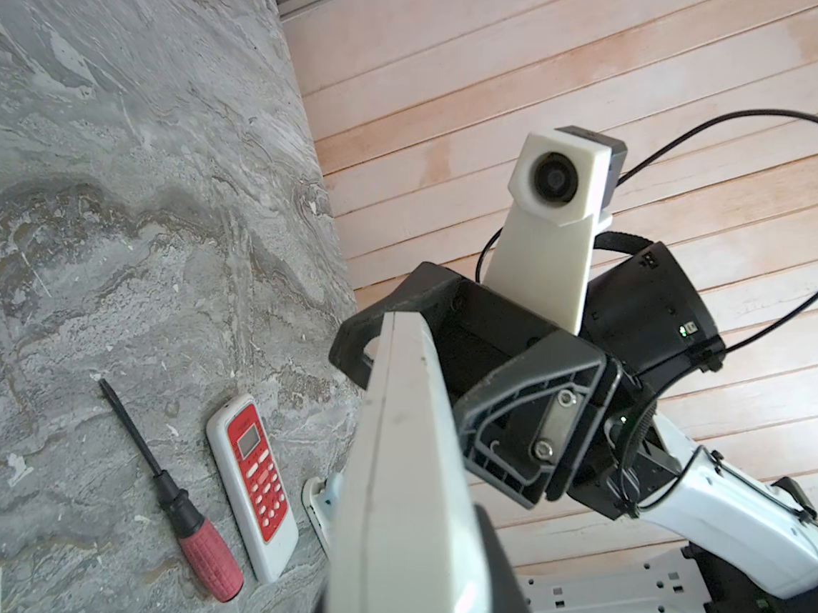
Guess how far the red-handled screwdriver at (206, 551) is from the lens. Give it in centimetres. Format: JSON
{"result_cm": 31.4}
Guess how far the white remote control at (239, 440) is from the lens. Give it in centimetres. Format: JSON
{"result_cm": 37.5}
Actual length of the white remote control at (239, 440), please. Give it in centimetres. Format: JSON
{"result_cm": 13.7}
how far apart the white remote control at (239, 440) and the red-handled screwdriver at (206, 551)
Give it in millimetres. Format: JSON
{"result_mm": 76}
